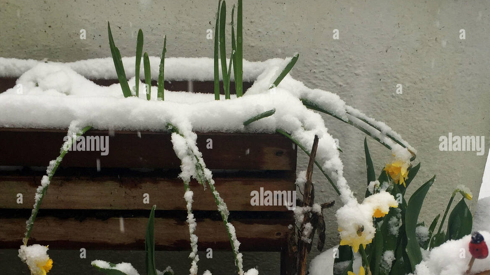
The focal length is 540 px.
Query: How much does the green flower stem at <217, 201> measure along its longest side, in centimetres? Format: JSON
Result: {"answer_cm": 22.8}
Query: what depth is the green leaf blade at <413, 221> at
[centimetres] Format: JSON
Result: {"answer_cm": 87.9}
Query: The wooden stake at <302, 255> is how far from the green leaf blade at <413, 221>, in centimetres? Format: JSON
Result: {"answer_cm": 19.7}
